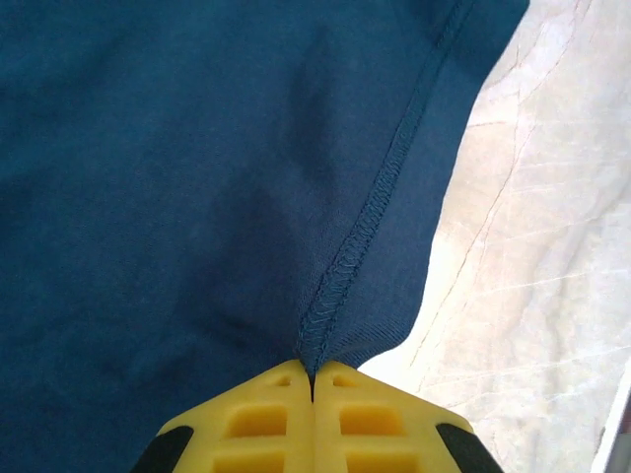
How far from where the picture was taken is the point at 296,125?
142 millimetres

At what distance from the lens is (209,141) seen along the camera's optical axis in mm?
135

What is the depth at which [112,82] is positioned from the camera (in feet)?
0.417

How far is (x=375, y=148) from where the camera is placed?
0.146 metres

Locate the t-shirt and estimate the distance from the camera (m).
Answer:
[197,177], 0.132 m

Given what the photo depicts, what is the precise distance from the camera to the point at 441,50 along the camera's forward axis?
0.534 ft

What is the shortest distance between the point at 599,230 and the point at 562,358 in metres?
0.061

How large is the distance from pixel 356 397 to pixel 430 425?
0.57 inches

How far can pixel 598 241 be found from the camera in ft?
0.566

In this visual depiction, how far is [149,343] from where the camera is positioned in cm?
12.1

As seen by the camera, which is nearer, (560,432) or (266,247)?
(266,247)

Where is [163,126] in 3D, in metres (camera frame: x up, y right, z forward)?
(0.038, -0.049, 0.130)

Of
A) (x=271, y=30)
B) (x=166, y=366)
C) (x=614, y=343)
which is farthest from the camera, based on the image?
(x=614, y=343)

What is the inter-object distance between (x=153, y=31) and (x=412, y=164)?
0.104 m

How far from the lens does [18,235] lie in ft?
0.374

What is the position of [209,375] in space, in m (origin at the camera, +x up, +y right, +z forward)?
(-0.044, -0.032, 0.124)

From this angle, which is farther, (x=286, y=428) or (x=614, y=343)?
(x=614, y=343)

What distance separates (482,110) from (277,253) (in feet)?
0.361
